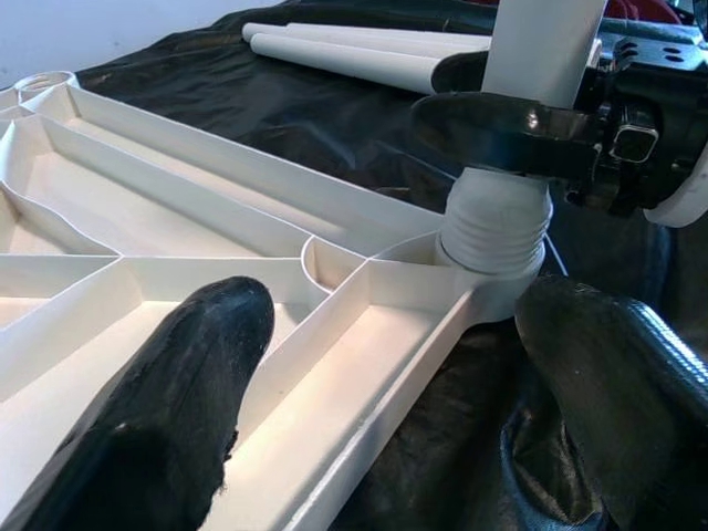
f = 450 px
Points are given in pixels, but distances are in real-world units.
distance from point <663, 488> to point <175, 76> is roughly 61.5cm
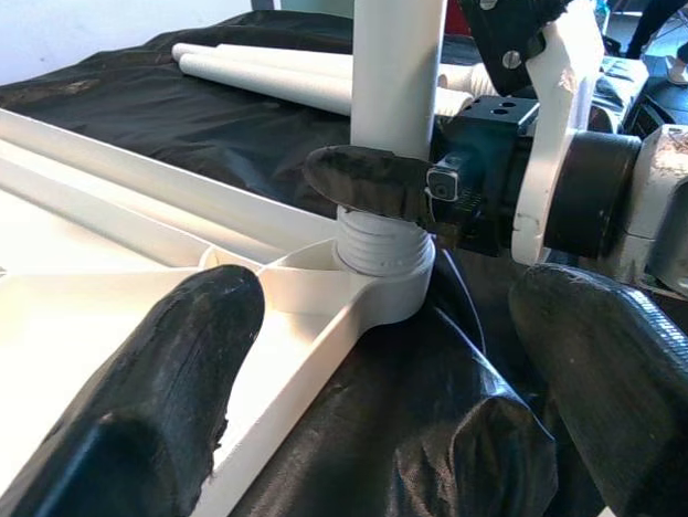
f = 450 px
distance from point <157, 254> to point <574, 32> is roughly 23.7cm
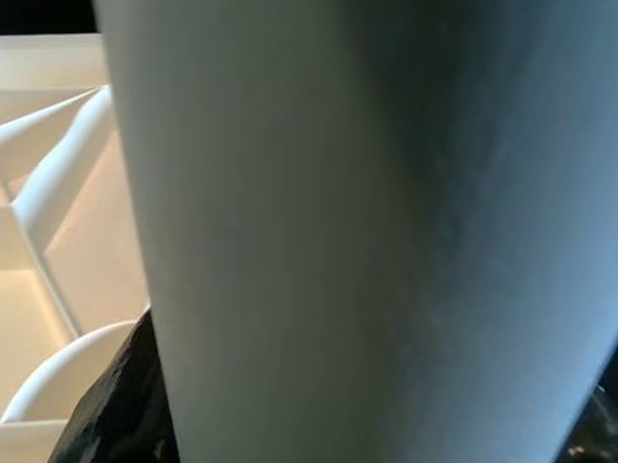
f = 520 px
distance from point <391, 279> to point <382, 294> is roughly 0.2cm
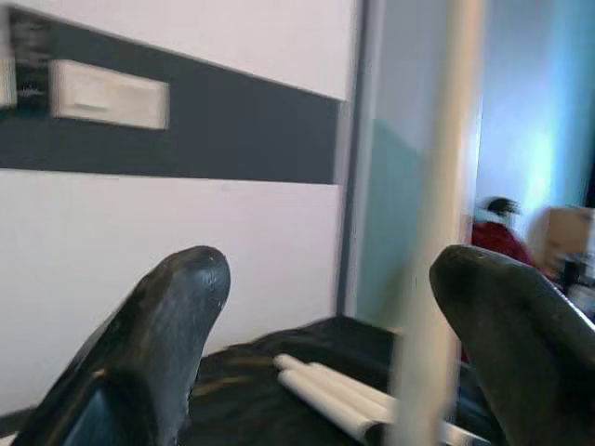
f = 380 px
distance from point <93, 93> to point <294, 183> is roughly 45.7cm
